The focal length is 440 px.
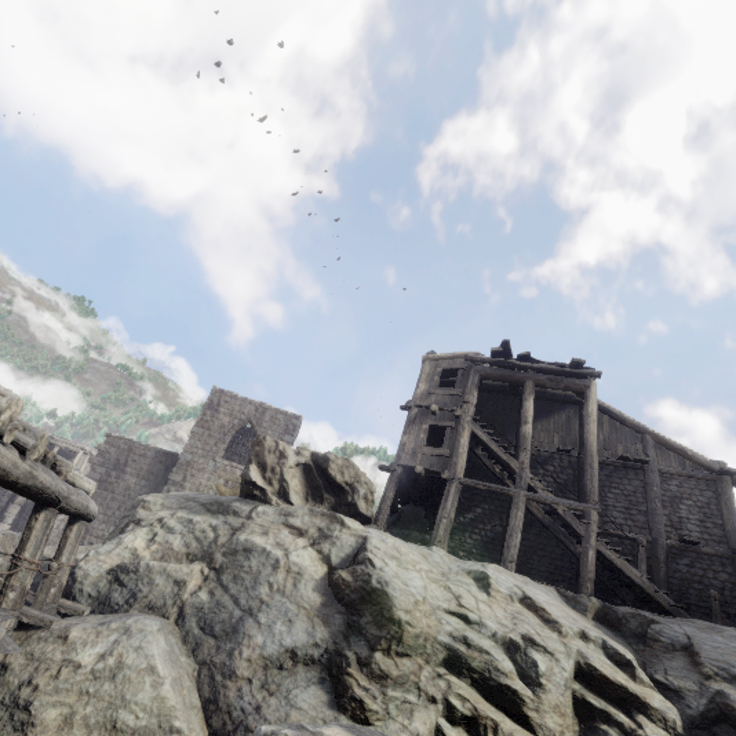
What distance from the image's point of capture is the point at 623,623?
11.5 metres

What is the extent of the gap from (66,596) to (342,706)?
7.82 m

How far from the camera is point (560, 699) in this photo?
27.1 ft

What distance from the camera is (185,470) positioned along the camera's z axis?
83.2ft

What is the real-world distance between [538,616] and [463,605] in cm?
190

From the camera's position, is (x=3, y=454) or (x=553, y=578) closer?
(x=3, y=454)

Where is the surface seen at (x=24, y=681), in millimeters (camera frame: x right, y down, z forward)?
(-5568, 5101, 6724)

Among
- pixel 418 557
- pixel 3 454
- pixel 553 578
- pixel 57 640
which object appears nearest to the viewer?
pixel 3 454

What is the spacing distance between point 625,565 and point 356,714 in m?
10.5

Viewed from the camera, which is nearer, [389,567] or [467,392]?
[389,567]

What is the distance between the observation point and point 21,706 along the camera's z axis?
6445mm

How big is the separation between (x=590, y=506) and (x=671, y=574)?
12.9ft

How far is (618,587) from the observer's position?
49.1 feet

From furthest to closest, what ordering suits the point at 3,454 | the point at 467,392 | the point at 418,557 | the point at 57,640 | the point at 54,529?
the point at 54,529 → the point at 467,392 → the point at 418,557 → the point at 57,640 → the point at 3,454

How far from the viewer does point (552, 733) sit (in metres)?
7.82

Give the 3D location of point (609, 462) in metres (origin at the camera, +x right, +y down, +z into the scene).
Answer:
(9.71, 3.89, 17.61)

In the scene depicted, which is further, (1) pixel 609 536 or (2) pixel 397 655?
(1) pixel 609 536

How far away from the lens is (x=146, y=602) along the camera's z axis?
9870 mm

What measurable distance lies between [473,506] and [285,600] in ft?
34.0

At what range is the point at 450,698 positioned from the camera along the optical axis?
309 inches

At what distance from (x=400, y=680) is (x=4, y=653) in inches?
252

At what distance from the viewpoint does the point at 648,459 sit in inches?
672

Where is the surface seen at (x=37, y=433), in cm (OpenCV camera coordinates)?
(-521, 107, 683)
